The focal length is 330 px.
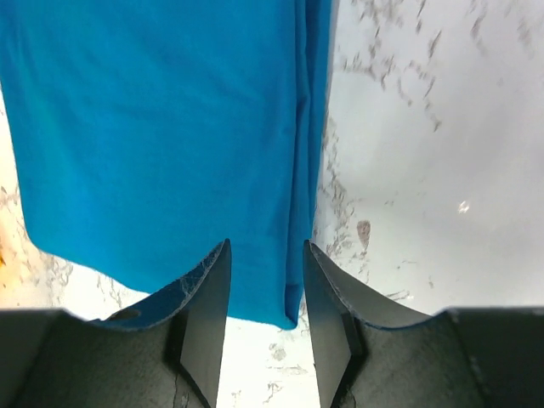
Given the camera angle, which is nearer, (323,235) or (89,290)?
(323,235)

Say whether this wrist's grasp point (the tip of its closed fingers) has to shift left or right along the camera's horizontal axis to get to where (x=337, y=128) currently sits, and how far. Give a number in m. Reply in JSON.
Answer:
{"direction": "right", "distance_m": 0.036}

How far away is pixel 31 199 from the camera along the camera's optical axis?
0.25 metres

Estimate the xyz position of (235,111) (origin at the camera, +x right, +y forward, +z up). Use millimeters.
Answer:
(-17, 168, 47)

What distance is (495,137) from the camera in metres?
0.14

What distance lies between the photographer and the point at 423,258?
6.51 inches

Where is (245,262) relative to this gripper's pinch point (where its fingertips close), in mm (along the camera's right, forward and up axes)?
(-13, 42, -12)

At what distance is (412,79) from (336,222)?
0.08 metres

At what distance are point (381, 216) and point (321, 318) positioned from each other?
87 mm

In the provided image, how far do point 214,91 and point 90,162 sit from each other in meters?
0.10

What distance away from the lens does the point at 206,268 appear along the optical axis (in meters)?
0.11

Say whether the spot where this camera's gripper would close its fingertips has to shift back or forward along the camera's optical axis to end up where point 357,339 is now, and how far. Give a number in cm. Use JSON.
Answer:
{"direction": "back", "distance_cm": 9.0}

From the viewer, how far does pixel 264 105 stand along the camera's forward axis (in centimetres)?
16.2

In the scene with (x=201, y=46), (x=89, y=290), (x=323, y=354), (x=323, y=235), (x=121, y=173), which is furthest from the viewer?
(x=89, y=290)

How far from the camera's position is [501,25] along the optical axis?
0.13 m

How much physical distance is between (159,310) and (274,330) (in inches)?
6.10

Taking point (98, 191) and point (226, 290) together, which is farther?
point (98, 191)

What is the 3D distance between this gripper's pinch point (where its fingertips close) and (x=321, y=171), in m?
0.06

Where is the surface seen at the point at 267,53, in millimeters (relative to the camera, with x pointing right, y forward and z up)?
(-1, 154, 71)

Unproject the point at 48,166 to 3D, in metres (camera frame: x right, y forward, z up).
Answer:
(-0.156, 0.231, 0.027)

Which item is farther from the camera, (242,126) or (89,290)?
(89,290)

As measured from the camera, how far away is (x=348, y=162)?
0.17 metres

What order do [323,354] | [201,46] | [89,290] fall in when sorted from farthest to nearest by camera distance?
[89,290] → [201,46] → [323,354]

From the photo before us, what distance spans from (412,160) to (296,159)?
56 mm

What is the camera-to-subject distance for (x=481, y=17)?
0.432ft

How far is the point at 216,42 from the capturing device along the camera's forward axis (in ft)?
0.52

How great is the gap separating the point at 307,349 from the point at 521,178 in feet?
0.49
